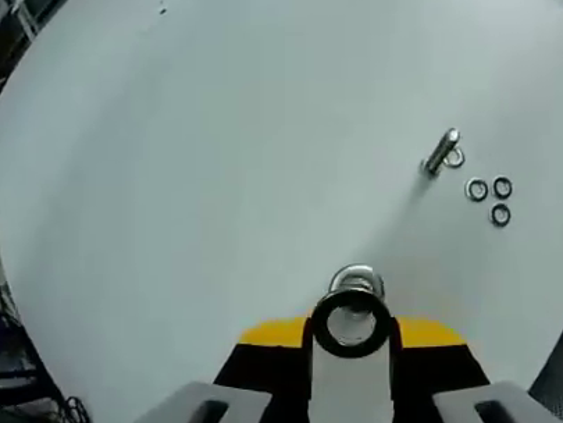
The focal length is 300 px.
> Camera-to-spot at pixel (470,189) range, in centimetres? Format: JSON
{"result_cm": 19.2}
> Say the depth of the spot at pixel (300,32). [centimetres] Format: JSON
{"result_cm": 26.0}
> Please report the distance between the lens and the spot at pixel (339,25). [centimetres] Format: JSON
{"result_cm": 25.2}
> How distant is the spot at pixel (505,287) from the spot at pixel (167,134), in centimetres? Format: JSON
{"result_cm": 32.6}
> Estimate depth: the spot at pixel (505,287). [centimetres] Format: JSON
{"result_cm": 17.0}
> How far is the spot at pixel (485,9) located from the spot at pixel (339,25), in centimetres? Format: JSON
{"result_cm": 18.6}
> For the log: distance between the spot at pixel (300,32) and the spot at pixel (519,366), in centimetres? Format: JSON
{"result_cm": 37.0}
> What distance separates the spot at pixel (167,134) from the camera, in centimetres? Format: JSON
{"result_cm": 26.8}
